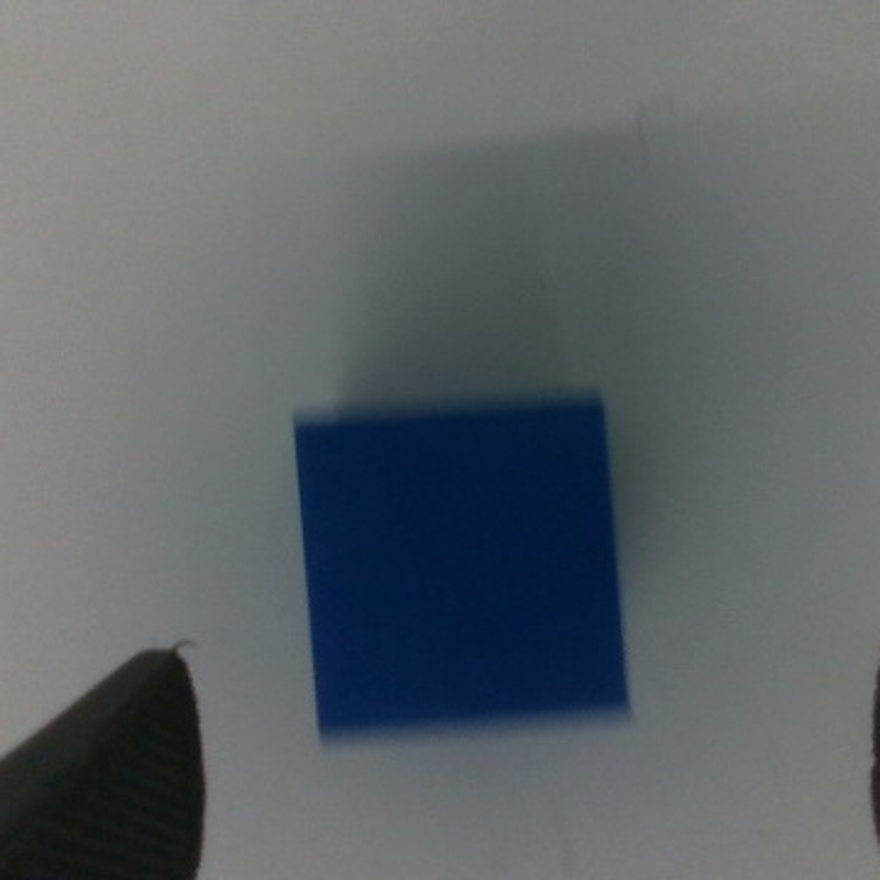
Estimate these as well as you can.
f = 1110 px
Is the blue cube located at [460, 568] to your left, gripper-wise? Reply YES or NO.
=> YES
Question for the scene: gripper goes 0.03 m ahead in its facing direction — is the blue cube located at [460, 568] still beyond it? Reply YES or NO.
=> YES
